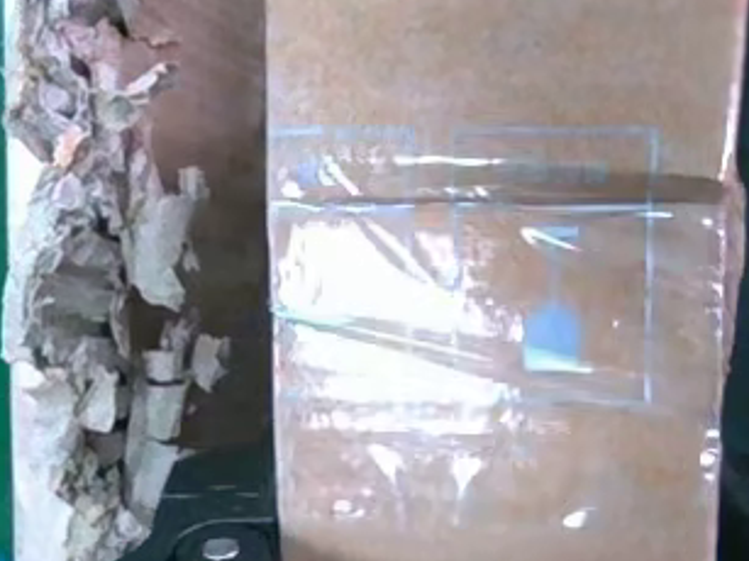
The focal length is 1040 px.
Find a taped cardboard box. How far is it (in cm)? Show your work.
Pixel: (506, 35)
Endpoints: (273, 395), (720, 390)
Size in pixels = √((720 - 273)² + (395 - 390)²) = 447 px
Real size ≈ 5.1 cm
Distance = focal length · real size / size in pixels = 1040 · 5.1 / 447 = 11.9 cm
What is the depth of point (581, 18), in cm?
11.2
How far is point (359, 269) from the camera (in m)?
0.119
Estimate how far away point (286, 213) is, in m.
0.119
